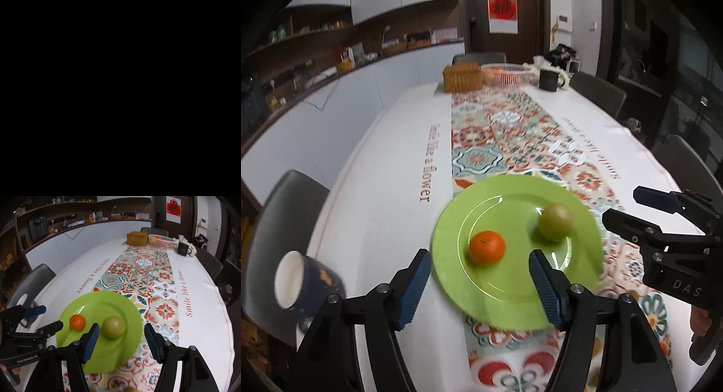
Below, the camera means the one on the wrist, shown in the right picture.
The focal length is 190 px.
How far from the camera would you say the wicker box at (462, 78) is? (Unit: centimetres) 61.2 centimeters.
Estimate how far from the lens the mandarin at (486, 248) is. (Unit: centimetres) 19.5 centimeters.
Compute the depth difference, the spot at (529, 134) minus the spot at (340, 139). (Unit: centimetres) -48.0 centimeters.
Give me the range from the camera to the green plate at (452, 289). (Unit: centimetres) 18.3 centimeters.
